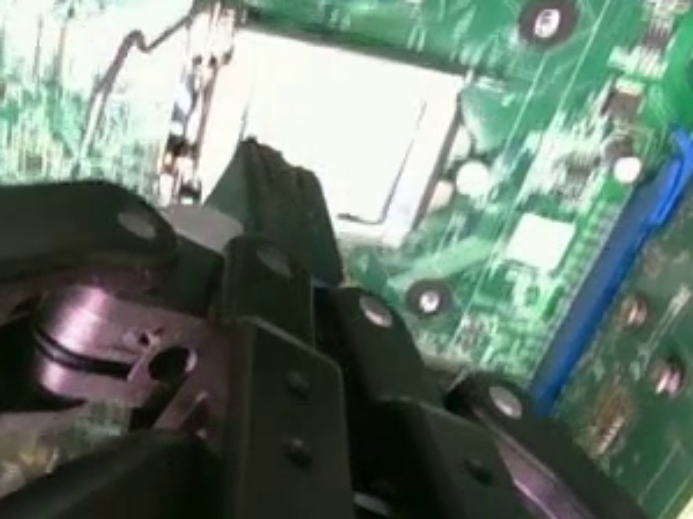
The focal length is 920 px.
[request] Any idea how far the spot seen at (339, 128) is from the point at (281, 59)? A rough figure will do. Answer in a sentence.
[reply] The spot seen at (339, 128) and the point at (281, 59) sit about 2 cm from each other.
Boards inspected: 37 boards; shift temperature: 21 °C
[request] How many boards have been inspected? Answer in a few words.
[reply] 37 boards inspected
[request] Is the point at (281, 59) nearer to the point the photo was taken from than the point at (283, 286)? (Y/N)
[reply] N
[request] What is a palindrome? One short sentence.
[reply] A palindrome is a word or phrase that reads the same forwards and backwards.
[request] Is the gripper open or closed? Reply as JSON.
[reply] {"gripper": "closed"}
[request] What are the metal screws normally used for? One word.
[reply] Fastening
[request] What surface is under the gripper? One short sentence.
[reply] The gripper is over a green circuit board.
